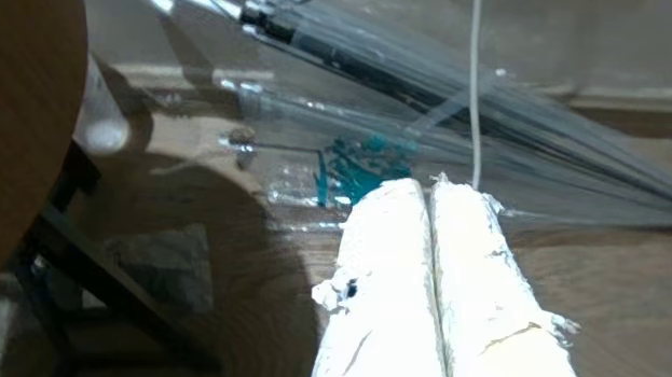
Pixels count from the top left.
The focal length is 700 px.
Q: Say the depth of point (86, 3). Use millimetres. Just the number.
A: 735
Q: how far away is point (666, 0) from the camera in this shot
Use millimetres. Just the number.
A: 639
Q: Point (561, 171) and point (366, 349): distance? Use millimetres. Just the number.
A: 664
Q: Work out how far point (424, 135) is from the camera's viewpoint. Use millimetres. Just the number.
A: 685
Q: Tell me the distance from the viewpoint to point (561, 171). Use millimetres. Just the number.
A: 703
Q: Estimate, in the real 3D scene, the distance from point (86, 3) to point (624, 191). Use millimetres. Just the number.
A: 592
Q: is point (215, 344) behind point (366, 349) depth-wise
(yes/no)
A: yes
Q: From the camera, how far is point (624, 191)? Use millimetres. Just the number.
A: 721
